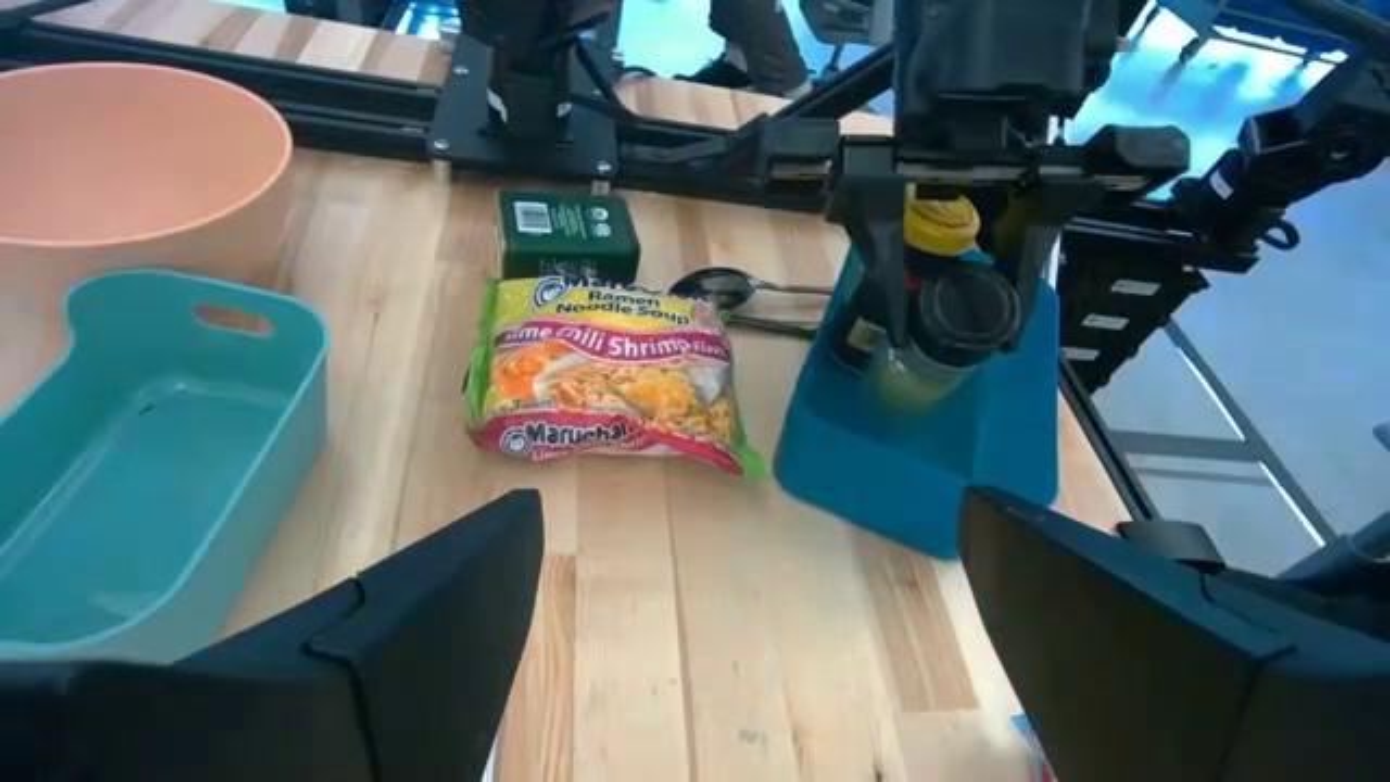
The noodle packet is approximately thirteen centimetres in width.
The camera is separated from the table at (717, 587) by thirty-two centimetres.
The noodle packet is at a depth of thirty-three centimetres.
